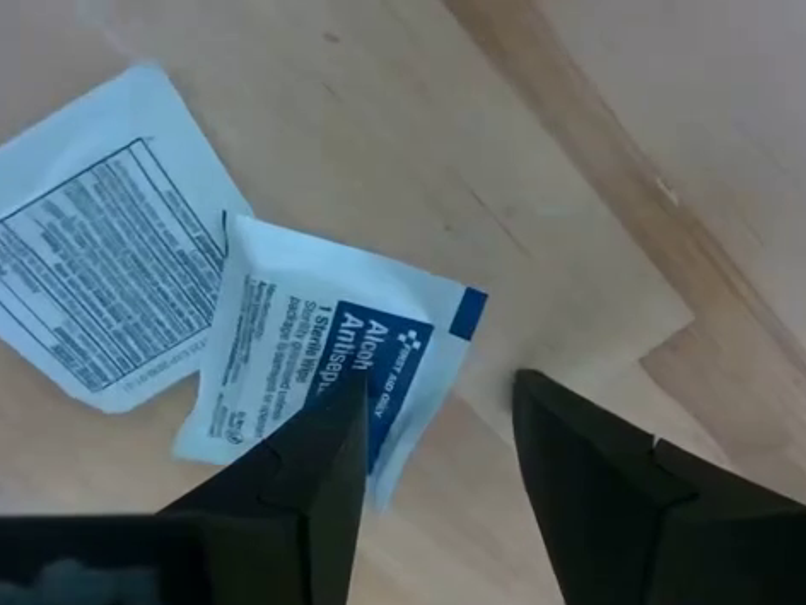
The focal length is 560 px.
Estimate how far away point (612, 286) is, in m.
0.090
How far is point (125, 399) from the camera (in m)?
0.104
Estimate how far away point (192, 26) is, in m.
0.077
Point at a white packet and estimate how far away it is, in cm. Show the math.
Location: (287, 305)
Edge pixels: (209, 336), (446, 393)
Apparent span = sqrt((446 - 209)^2 + (393 - 336)^2) = 244 px
True span: about 4.3 cm
Distance = focal length * true span / apparent span = 560 * 4.3 / 244 = 9.9 cm
